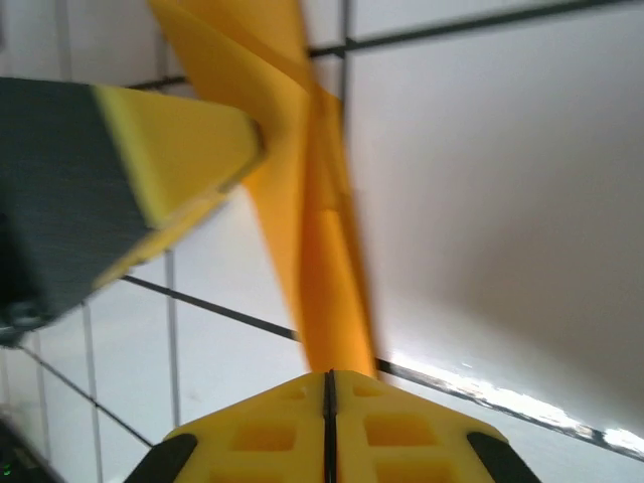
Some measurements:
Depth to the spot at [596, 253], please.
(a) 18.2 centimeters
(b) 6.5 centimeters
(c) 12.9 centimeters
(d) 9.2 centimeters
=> d
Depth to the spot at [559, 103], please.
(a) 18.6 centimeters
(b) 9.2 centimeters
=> b
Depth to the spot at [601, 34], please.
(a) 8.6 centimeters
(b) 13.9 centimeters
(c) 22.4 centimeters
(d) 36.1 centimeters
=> a
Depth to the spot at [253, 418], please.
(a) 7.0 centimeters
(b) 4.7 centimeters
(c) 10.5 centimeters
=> a
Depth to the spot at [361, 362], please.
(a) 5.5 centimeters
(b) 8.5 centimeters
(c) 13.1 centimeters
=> c
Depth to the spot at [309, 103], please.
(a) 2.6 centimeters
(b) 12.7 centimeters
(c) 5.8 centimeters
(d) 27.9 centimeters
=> b
